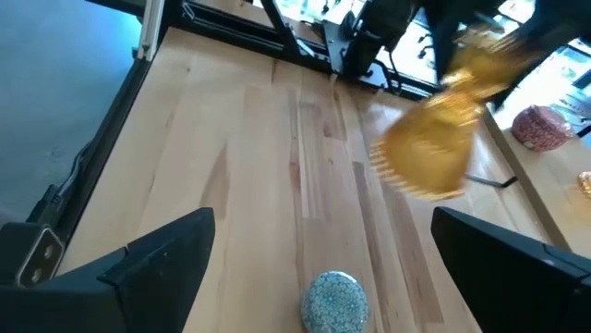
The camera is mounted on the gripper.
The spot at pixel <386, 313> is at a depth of three hundred thirty-six millimetres.
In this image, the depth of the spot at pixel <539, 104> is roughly three hundred eighty-three millimetres.
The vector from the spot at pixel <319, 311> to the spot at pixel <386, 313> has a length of one hundred six millimetres.
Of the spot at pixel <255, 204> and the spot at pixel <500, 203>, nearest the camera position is the spot at pixel <255, 204>.
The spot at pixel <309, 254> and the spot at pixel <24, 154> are one thousand one hundred thirty-one millimetres apart.
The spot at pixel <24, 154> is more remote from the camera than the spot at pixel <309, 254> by six hundred thirty-one millimetres.
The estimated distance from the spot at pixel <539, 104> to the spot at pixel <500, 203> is two hundred twenty-nine millimetres.
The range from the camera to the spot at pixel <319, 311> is two hundred seventy-three millimetres.
